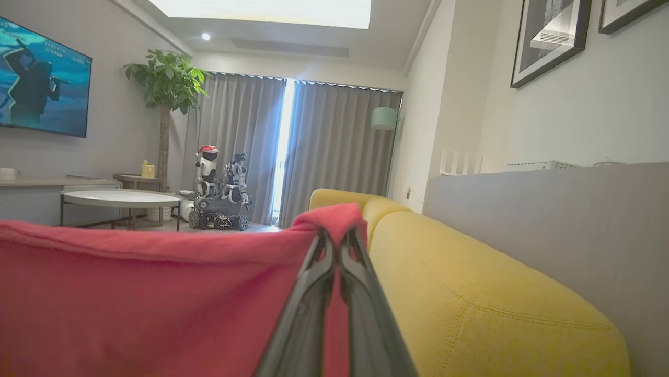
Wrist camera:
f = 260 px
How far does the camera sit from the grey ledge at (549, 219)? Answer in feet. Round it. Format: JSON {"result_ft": 2}
